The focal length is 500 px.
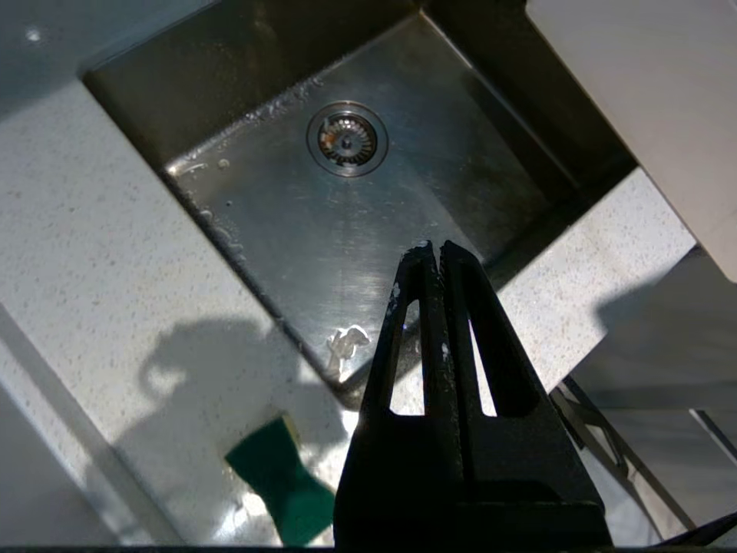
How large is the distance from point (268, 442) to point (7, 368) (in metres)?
0.19

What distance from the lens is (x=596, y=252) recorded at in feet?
1.61

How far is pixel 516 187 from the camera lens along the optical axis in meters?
0.72

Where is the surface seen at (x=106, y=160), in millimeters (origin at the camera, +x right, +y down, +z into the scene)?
(-226, -100, 442)

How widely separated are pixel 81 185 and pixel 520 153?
1.863 ft

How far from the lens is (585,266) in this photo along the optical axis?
18.96 inches

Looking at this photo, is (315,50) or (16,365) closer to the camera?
(16,365)

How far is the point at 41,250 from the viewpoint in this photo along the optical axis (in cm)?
40.4

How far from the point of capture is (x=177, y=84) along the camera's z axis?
1.865 feet

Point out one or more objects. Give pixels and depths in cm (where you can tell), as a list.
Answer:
- board (678,99): 55.5 cm
- sponge (282,480)

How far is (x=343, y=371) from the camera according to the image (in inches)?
24.07

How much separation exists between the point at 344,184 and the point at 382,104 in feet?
0.46

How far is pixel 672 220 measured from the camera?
52.1cm

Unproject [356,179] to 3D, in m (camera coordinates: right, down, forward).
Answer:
(-0.016, -0.135, 0.702)

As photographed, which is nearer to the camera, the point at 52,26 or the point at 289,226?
the point at 52,26

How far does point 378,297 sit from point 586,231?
0.908ft

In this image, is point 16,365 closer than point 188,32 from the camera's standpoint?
Yes

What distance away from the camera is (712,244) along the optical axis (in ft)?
1.69
